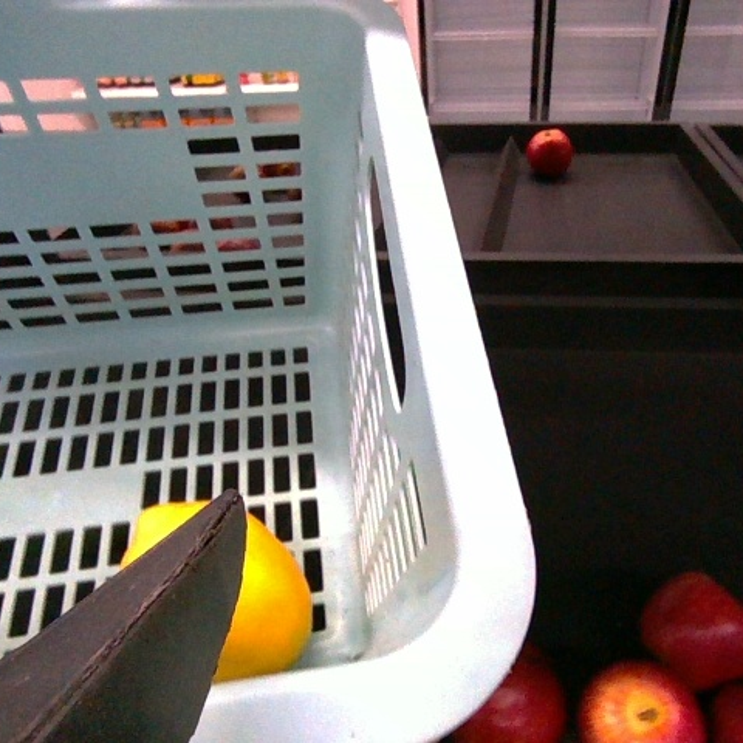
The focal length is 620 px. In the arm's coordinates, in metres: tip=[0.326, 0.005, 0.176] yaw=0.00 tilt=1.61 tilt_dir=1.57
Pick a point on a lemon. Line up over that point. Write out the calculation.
Lemon: pixel (267, 641)
Where the gripper would land: (494, 665)
Offset right in the picture ≈ -0.083 m
Offset up in the picture ≈ 0.085 m
Picture right, in the arm's axes = (cos(yaw), sin(yaw)) = (cos(0.00), sin(0.00)) = (1.000, 0.000)
Picture up, in the arm's axes = (-sin(yaw), cos(yaw)) = (0.000, 1.000)
Move = offset right * picture right + offset up * picture up = -0.083 * (1.000, 0.000) + 0.085 * (0.000, 1.000) = (-0.083, 0.085) m
Target = tip + move = (0.326, 0.005) + (-0.083, 0.085) = (0.243, 0.090) m
Distance to move = sqrt((-0.083)^2 + 0.085^2) = 0.119 m
Lined up before the move (within 0.02 m)? 0.119 >= 0.02, so no
